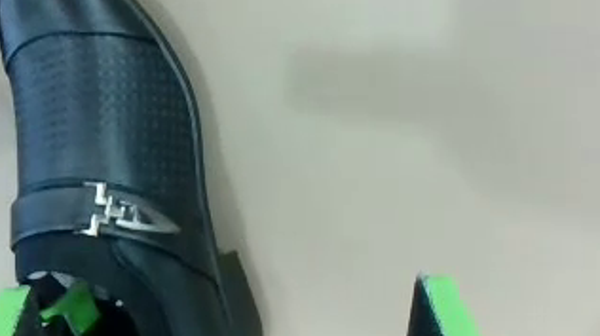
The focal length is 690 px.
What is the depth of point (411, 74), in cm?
32.1
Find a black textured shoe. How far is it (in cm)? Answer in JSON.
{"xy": [109, 219], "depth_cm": 30.0}
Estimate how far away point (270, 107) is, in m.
0.348
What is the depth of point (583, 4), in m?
0.286
